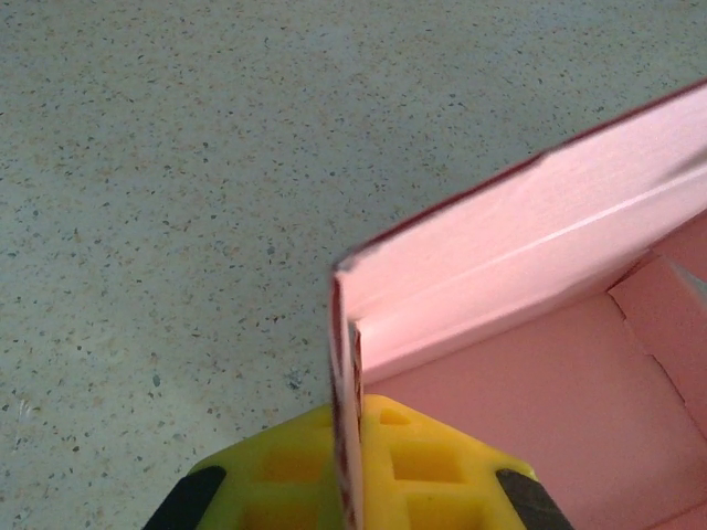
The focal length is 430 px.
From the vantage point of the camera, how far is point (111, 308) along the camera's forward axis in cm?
21.4

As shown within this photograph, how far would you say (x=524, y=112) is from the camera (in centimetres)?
30.0

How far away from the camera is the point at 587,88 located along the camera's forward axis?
0.316 meters

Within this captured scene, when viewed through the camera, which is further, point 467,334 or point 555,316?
point 555,316

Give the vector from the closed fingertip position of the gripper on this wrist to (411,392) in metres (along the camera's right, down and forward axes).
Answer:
(0.026, 0.027, 0.112)

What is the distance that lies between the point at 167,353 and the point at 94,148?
0.454 ft

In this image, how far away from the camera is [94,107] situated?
0.880ft

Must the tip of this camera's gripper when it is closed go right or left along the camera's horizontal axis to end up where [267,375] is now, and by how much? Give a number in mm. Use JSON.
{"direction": "left", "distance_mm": 42}

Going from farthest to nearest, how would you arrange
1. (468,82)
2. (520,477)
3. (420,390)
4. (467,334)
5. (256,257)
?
(468,82) > (256,257) > (420,390) > (467,334) > (520,477)

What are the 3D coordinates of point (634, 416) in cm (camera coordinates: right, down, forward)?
(13.7, 7.4, 20.7)

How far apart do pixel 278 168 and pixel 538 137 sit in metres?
0.176

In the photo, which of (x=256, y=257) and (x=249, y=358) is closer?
(x=249, y=358)

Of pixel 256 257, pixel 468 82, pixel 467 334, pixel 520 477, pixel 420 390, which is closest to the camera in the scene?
pixel 520 477

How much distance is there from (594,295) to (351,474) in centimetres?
21.1

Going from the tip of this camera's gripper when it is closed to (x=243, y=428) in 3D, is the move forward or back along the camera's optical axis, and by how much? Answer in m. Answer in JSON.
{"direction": "forward", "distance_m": 0.102}

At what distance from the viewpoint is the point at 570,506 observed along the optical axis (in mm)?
192

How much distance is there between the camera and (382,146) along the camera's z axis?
0.900ft

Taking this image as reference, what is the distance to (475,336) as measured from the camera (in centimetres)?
19.7

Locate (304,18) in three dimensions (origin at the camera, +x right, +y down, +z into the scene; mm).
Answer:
(-37, -186, 323)

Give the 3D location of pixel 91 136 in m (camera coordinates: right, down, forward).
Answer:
(-0.159, -0.078, 0.259)

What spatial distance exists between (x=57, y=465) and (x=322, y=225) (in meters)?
0.166

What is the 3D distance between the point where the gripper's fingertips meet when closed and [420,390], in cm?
12.0

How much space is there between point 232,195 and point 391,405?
0.193 m

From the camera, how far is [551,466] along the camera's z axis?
0.197 metres

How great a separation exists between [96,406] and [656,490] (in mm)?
259

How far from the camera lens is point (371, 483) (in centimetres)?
6.0
